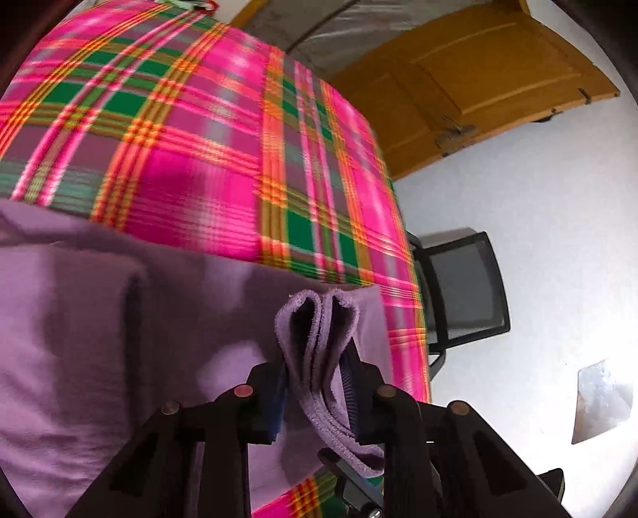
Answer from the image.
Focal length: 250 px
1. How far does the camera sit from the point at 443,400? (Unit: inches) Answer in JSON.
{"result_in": 37.4}
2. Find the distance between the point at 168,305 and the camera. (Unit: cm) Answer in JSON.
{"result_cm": 11.5}
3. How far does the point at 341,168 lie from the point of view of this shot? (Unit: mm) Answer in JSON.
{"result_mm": 337}
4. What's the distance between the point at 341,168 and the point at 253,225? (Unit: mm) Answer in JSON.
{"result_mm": 207}
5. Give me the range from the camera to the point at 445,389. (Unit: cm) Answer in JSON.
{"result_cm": 95.1}
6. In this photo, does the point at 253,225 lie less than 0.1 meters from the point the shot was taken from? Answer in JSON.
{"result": false}
